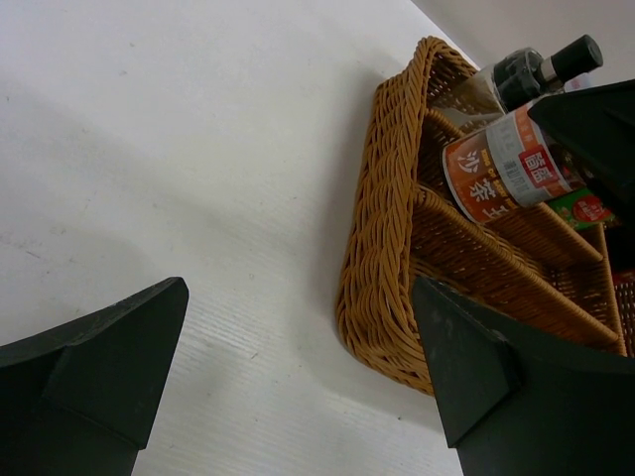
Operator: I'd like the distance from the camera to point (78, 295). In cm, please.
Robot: 17.9 cm
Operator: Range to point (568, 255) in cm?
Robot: 38.7 cm
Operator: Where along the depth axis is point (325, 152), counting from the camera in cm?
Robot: 30.3 cm
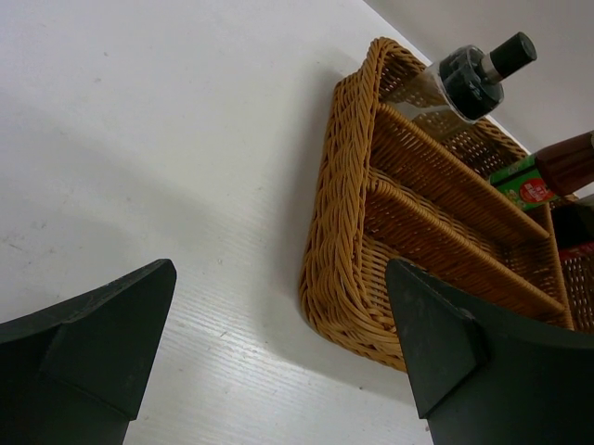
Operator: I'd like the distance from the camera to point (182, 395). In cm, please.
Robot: 19.6 cm
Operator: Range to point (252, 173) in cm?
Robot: 27.8 cm
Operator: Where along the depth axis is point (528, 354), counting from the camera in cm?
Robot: 6.0 cm
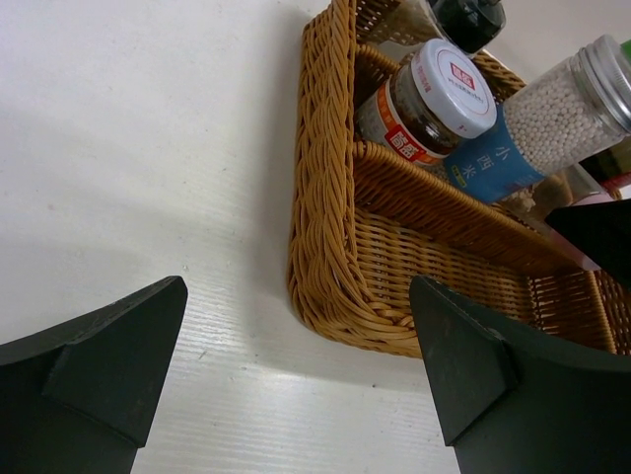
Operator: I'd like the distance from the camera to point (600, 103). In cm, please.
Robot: 20.7 cm
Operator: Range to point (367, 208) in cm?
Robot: 27.3 cm
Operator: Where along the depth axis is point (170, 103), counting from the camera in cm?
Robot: 23.4 cm
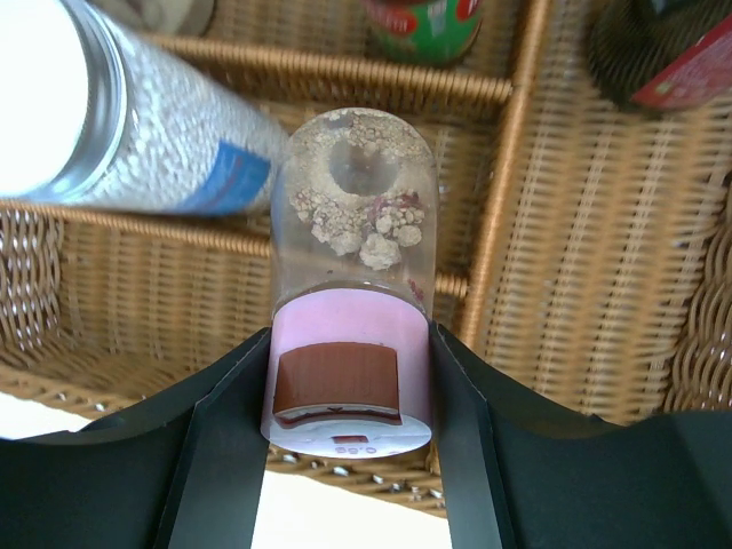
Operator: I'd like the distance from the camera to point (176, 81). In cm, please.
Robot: 14.5 cm
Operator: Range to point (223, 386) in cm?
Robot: 9.3 cm
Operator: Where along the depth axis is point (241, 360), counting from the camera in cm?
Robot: 11.0 cm
